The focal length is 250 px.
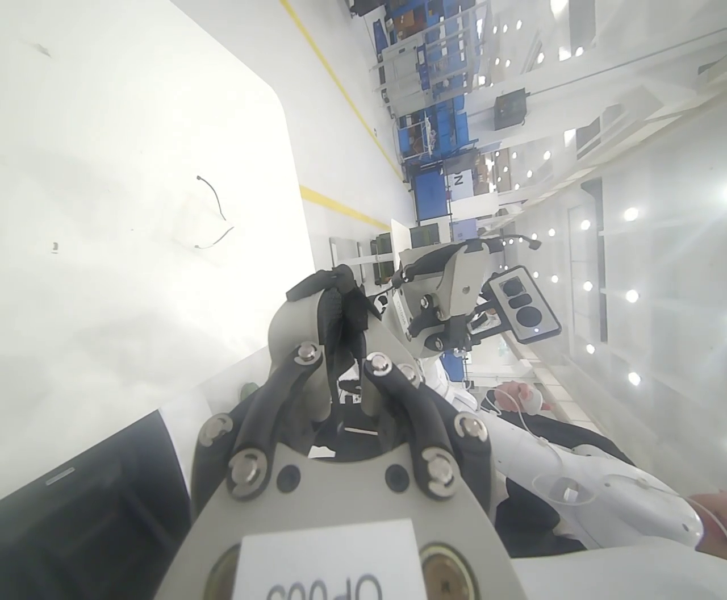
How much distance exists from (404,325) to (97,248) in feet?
1.162

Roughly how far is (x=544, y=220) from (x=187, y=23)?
7.570m

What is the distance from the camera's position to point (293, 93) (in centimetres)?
204.6

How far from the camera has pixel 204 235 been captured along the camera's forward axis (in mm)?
421

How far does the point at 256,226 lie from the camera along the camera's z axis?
0.536m

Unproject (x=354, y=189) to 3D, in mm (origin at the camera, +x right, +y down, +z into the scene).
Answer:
(54, -1320, 3076)

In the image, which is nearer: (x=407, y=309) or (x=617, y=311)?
(x=407, y=309)

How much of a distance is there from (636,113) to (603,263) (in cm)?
231.3

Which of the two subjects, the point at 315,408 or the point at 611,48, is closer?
the point at 315,408

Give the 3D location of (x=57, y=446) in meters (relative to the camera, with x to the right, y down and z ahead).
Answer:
(-0.286, 0.145, 0.247)

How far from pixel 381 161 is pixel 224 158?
436.4 cm

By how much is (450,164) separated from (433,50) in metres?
1.860

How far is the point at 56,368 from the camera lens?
0.828ft

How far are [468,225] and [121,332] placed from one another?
6627 mm

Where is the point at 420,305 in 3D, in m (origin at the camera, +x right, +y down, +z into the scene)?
(0.053, 0.006, 0.192)

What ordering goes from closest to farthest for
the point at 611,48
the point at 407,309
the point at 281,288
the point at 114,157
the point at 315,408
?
the point at 315,408, the point at 407,309, the point at 114,157, the point at 281,288, the point at 611,48

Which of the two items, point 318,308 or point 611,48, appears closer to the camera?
point 318,308

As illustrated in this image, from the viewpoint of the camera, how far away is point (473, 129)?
489.3cm

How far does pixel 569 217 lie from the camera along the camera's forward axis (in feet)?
17.773

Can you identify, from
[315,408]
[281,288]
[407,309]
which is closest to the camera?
[315,408]

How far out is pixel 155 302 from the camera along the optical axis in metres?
0.342

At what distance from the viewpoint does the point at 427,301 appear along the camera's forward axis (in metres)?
0.175

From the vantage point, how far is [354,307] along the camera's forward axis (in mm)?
121
